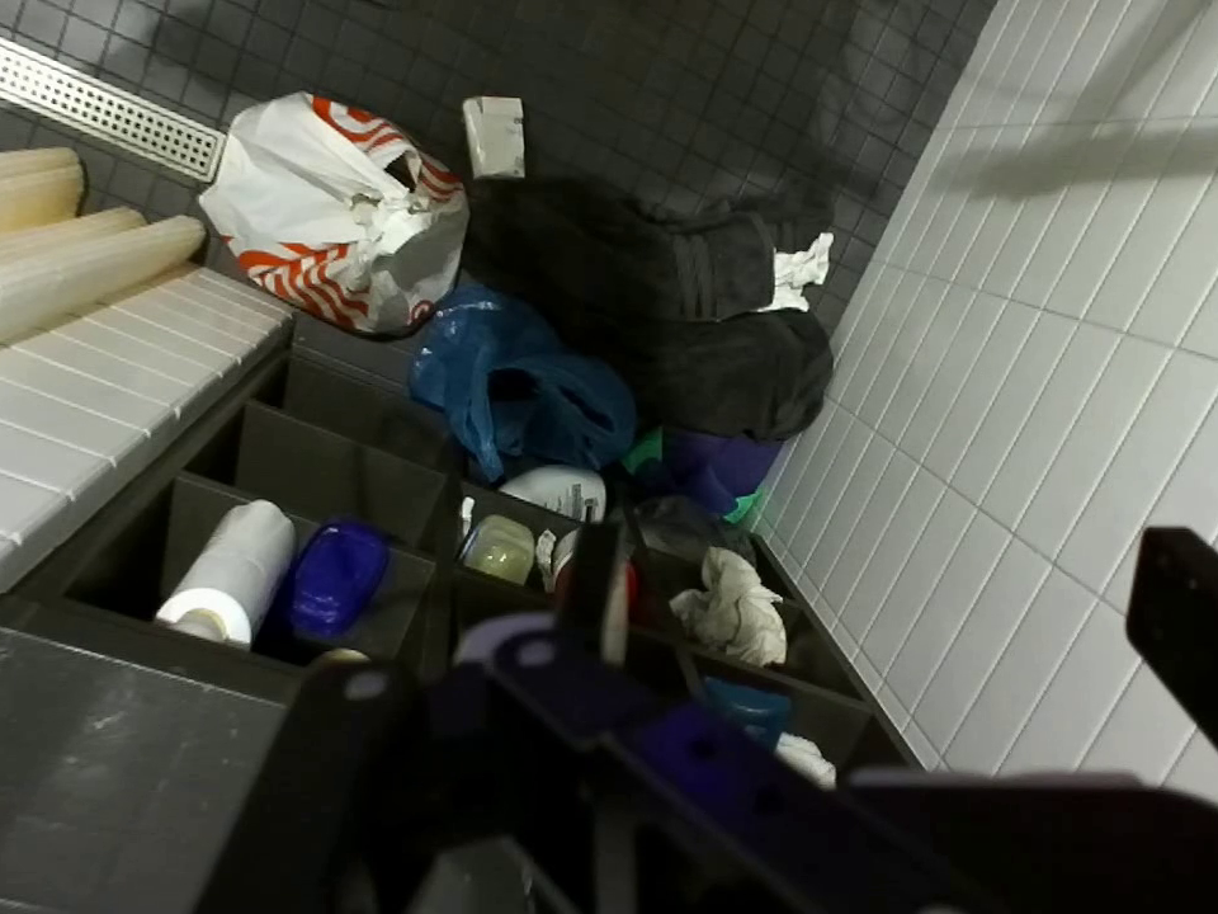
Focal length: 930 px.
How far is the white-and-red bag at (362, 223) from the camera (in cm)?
125.2
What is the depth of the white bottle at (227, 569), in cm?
68.3
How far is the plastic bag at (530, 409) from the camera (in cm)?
137.0
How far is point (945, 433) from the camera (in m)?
1.200
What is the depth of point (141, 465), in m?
0.776
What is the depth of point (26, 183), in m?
1.105
